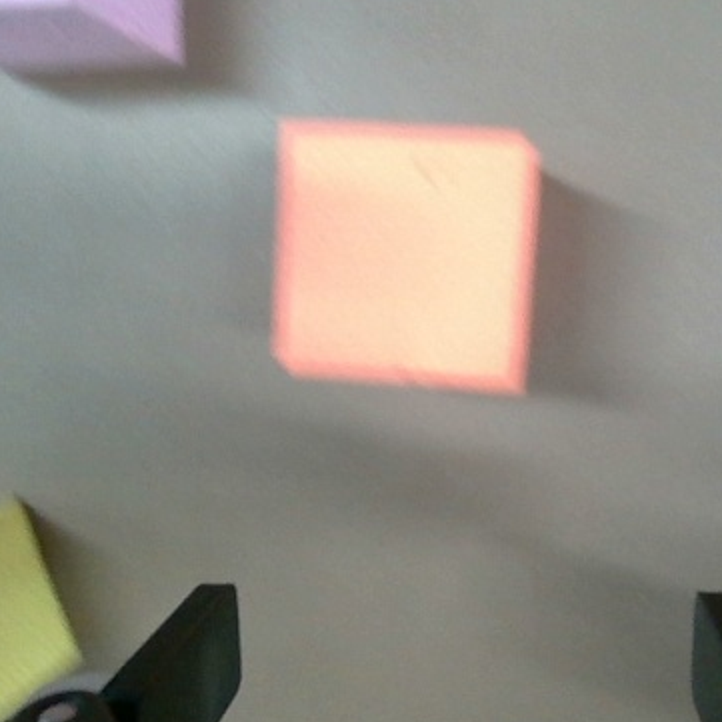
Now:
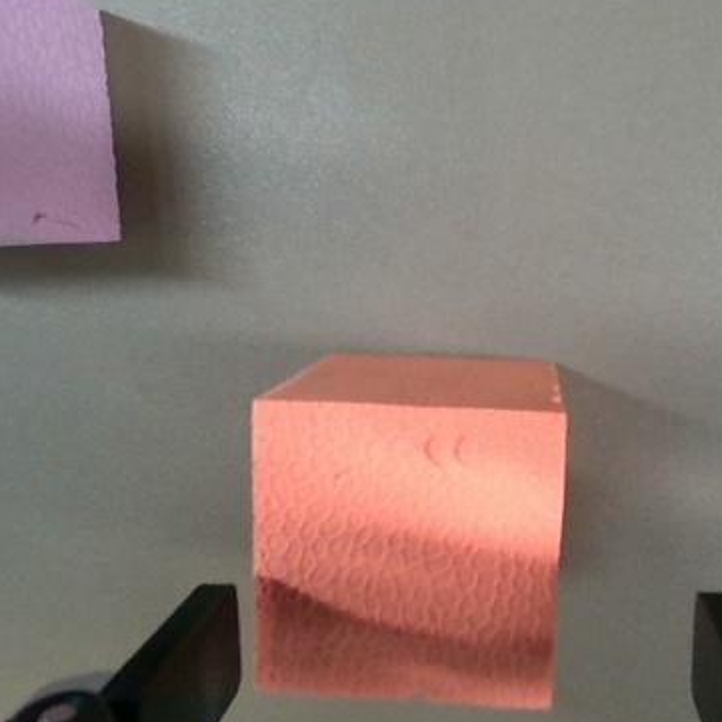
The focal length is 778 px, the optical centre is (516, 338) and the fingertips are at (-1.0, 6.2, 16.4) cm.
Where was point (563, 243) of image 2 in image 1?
[548, 62]
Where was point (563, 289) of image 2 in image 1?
[547, 99]
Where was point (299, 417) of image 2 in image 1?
[325, 145]
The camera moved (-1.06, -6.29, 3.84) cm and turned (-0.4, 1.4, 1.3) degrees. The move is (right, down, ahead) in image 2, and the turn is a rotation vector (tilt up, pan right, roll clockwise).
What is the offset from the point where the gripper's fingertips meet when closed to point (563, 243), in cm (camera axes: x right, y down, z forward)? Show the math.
Match in image 1: (548, 62)
Lens distortion: small
Corrected for the turn = (548, 62) rotated by (0.4, -1.4, -1.3) degrees = (523, 56)
Disparity in y = 56 − 243 = -187 px
Pixels from centre = 56 − 338 = -282 px
Depth = (focal length × move down − pixels from centre × move ahead) ÷ disparity = (778 × (-6.29) − (-282) × 3.84) ÷ (-187) = (-4893.62 − (-1082.88)) ÷ (-187) = -3810.74 ÷ (-187) = 20.4 cm
Right of the camera = (x − centre x) × depth ÷ focal length = (563 − 516) × 20.4 ÷ 778 = 1.2 cm
Down from the camera = (y − centre y) × depth ÷ focal length = (243 − 338) × 20.4 ÷ 778 = -2.5 cm
Offset = (right, down, depth) − fingertips = (1.2, -2.5, 20.4) − (-1.0, 6.2, 16.4) = (2.2, -8.7, 4.0) cm
If I closed now, would that point be between the fingertips? no
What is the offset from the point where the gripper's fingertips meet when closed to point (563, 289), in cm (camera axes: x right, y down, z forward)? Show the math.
Match in image 1: (547, 99)
Lens distortion: small
Corrected for the turn = (547, 99) rotated by (0.4, -1.4, -1.3) degrees = (523, 93)
Disparity in y = 93 − 289 = -196 px
Pixels from centre = 93 − 338 = -245 px
Depth = (focal length × move down − pixels from centre × move ahead) ÷ disparity = (778 × (-6.29) − (-245) × 3.84) ÷ (-196) = (-4893.62 − (-940.8)) ÷ (-196) = -3952.82 ÷ (-196) = 20.2 cm
Right of the camera = (x − centre x) × depth ÷ focal length = (563 − 516) × 20.2 ÷ 778 = 1.2 cm
Down from the camera = (y − centre y) × depth ÷ focal length = (289 − 338) × 20.2 ÷ 778 = -1.3 cm
Offset = (right, down, depth) − fingertips = (1.2, -1.3, 20.2) − (-1.0, 6.2, 16.4) = (2.2, -7.5, 3.8) cm
If I closed now, would that point be between the fingertips? no
